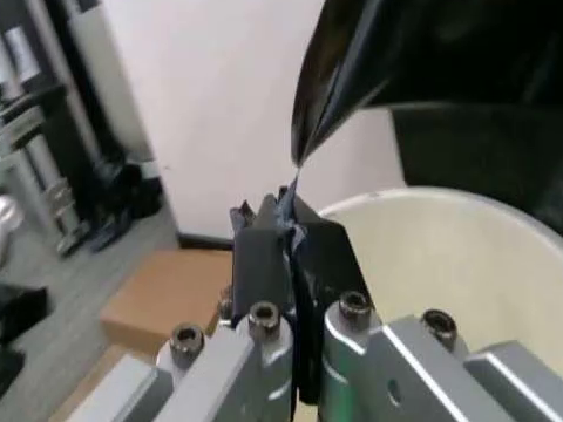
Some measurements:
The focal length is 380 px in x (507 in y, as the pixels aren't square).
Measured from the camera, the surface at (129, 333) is 75.2 centimeters away.
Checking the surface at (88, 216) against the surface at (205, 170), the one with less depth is the surface at (205, 170).
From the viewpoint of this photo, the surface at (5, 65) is 98.2 centimeters away.
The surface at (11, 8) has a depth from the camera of 97.8 centimeters.
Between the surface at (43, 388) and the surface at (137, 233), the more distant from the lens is the surface at (137, 233).
